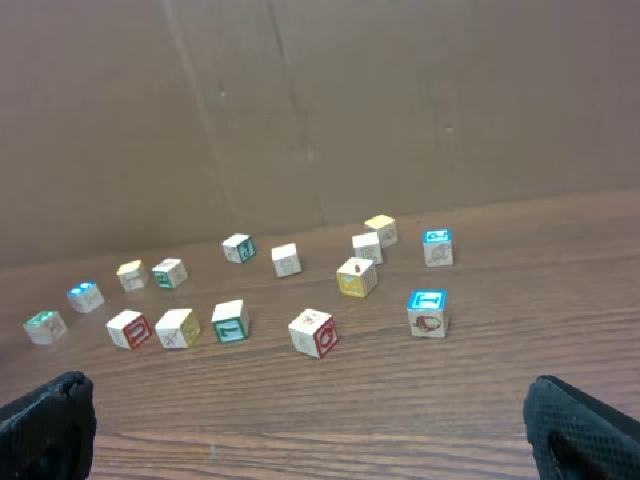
**In the wrist camera image, does the blue-faced cube @ [426, 306] need to be moved right or left to be at the blue-lettered cube @ [231, 319]?**
left

**For the wooden cube @ [314, 334] to end up at the blue-faced cube @ [426, 306], does it shift right or left?**
right

